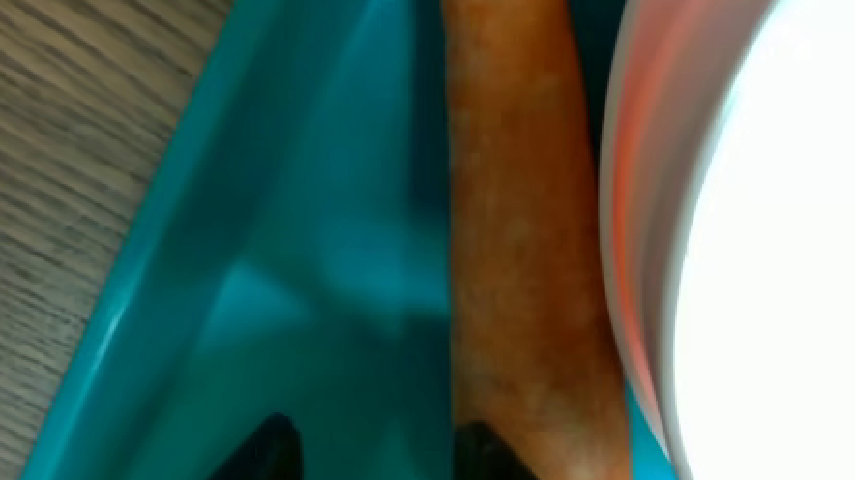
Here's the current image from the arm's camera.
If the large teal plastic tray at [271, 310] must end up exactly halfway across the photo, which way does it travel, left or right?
Right
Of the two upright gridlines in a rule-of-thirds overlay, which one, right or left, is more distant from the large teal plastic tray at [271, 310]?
Right
